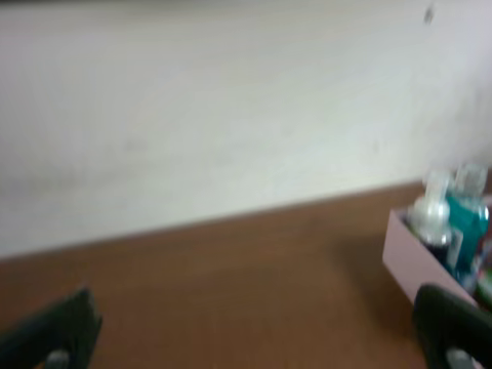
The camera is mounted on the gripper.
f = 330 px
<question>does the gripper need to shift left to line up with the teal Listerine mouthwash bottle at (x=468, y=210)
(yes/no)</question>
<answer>No</answer>
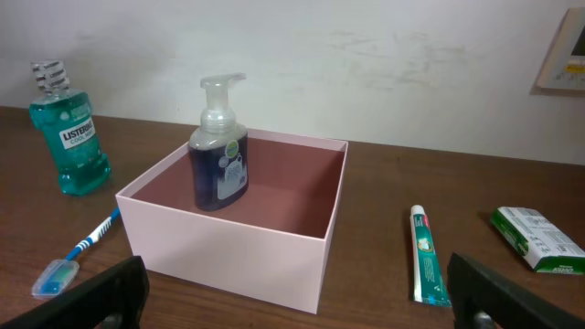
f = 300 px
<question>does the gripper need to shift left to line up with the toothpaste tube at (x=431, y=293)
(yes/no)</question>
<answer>No</answer>
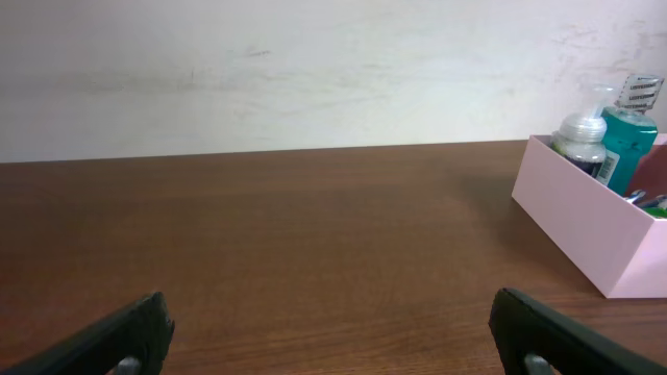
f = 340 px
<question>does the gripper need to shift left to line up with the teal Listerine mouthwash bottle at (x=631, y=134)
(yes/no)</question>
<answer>No</answer>
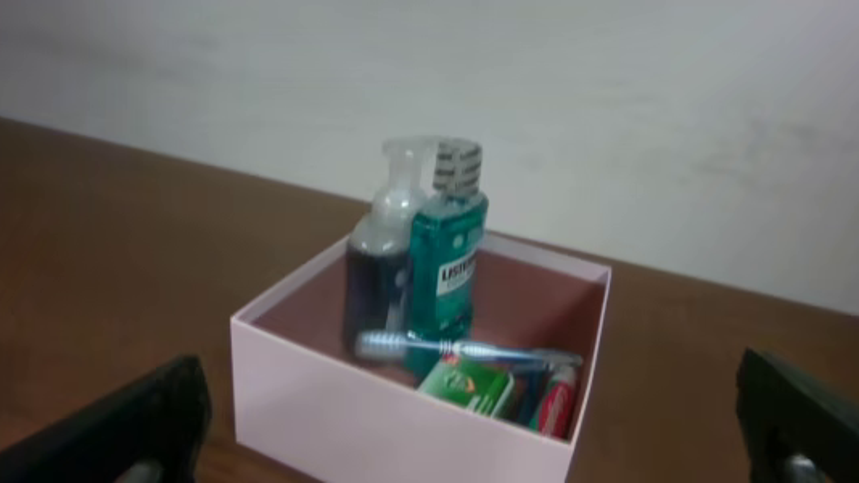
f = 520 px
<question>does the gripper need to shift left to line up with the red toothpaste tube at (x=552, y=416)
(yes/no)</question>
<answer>No</answer>
